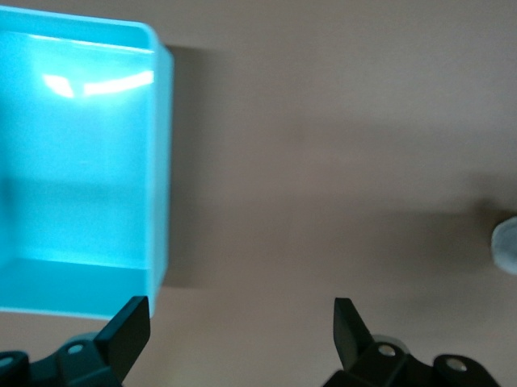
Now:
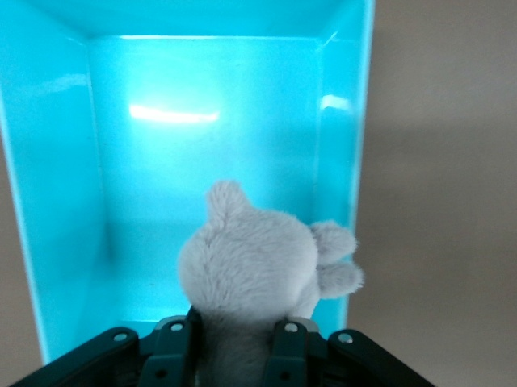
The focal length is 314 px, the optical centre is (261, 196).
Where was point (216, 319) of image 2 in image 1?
moved
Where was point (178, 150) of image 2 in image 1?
[59, 127]
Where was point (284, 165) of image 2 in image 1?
[142, 146]
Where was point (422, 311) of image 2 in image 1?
[254, 270]
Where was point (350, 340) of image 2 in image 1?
on the gripper
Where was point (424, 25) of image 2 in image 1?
[247, 50]
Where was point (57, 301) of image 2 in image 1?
out of view
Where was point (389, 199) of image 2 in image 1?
[224, 180]
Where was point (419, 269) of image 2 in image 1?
[250, 237]
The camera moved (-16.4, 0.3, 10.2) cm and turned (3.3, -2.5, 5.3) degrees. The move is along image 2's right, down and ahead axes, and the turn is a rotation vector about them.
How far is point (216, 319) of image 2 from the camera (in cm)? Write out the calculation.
Match in image 1: it moved, so can't triangulate
Depth by eye ≈ 12.3 cm
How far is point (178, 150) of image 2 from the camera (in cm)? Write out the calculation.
Match in image 1: (59, 127)
Lens distortion: small
Without the rotation = (59, 127) rotated by (-3.3, 2.5, -5.3) degrees = (75, 165)
Shift in x = 75 - 178 = -103 px
Pixels from centre = 75 - 261 = -186 px
Depth = (focal length · move right - pixels from centre · move ahead) / shift = (314 · (-16.4) - (-186) · 10.2) / (-103) = (-5149.6 - (-1897.2)) / (-103) = -3252.4 / (-103) = 31.6 cm
